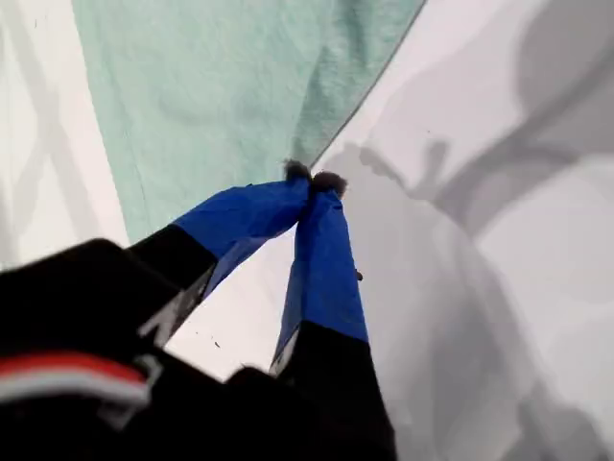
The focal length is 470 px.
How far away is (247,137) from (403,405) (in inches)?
5.87

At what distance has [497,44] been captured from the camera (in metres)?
0.161

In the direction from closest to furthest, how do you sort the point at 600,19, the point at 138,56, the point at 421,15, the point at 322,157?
the point at 600,19 < the point at 421,15 < the point at 322,157 < the point at 138,56

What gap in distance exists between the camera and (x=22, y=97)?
46.1cm

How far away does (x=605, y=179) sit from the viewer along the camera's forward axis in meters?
0.148

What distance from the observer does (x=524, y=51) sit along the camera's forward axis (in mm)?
156

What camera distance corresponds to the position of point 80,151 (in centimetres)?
39.3

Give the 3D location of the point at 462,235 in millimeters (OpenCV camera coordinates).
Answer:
(61, 2, 181)

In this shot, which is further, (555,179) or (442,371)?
(442,371)

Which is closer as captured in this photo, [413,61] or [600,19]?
[600,19]

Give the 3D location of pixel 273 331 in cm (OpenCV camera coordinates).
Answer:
(-1.7, 5.8, 27.1)

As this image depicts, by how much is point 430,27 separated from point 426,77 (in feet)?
0.057

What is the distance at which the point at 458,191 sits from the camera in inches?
7.04

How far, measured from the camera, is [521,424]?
179 millimetres

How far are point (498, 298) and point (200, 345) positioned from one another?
0.698ft

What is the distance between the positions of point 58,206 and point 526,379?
0.418m

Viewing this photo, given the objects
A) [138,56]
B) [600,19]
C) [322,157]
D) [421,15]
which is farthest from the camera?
[138,56]

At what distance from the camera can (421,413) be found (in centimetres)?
20.7

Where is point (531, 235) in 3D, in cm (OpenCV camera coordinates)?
(7.9, 0.2, 16.5)

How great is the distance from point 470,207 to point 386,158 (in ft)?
0.132

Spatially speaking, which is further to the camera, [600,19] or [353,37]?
[353,37]

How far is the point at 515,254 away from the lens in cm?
16.9

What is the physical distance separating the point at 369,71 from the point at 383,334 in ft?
0.374
